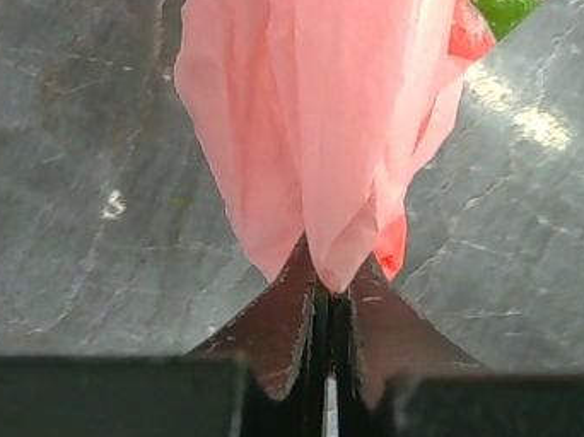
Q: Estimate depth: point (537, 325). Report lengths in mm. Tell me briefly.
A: Point (537, 325) is at a depth of 301 mm.
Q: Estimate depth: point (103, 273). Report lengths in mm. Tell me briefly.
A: Point (103, 273) lies at roughly 261 mm from the camera.
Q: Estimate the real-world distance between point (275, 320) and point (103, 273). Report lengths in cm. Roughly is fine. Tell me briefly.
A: As the crow flies, point (275, 320) to point (103, 273) is 18 cm.
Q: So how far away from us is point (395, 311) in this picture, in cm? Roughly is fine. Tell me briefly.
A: In this image, the depth of point (395, 311) is roughly 10 cm.
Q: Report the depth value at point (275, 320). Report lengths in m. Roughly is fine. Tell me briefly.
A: Relative to the camera, point (275, 320) sits at a depth of 0.09 m.
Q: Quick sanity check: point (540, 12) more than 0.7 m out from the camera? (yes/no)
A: no
